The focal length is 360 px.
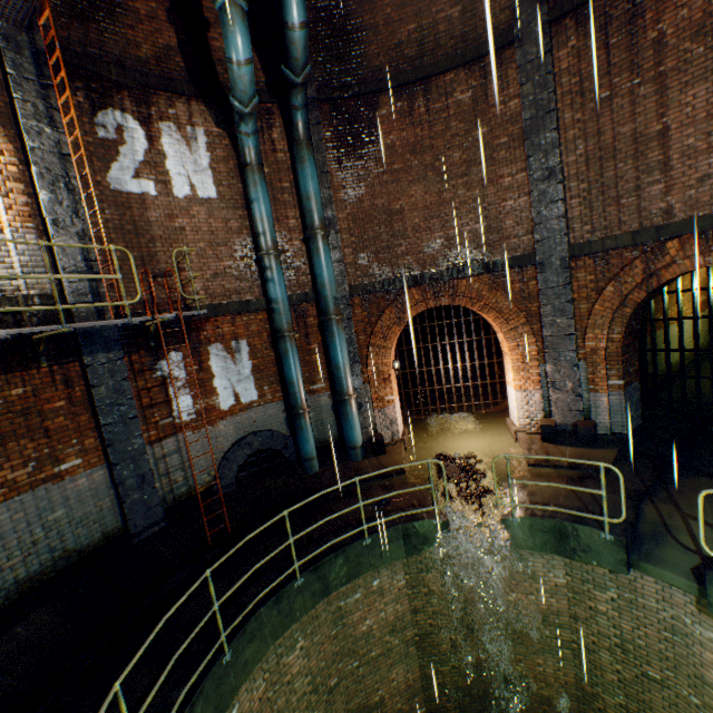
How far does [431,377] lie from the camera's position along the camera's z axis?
20531 mm

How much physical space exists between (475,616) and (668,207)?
927cm

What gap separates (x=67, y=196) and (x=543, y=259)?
9944 mm

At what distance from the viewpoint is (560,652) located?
7.12m

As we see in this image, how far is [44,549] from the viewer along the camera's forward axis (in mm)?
5926

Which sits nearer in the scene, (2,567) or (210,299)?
(2,567)

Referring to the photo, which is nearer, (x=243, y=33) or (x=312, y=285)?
(x=243, y=33)

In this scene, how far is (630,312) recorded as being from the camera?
7.89 metres

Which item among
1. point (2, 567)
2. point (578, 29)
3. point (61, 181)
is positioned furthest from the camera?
point (578, 29)

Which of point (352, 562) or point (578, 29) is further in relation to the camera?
point (578, 29)

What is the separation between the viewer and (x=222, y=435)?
28.4 ft

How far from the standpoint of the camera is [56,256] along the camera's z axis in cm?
636

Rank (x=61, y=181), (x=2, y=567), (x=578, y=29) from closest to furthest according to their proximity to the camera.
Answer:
(x=2, y=567)
(x=61, y=181)
(x=578, y=29)

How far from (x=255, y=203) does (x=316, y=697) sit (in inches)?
403

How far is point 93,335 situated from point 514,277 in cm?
940

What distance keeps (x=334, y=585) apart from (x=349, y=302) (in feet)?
21.2

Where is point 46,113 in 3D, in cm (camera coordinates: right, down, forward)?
(-547, -429, 629)

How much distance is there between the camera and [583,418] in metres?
8.84

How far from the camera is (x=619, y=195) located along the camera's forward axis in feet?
24.9

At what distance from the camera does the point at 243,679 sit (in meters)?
5.08

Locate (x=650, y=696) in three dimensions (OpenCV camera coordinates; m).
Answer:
(5.11, 5.93, 6.21)

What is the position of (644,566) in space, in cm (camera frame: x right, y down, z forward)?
(467, 341, 578)

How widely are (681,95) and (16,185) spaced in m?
11.9
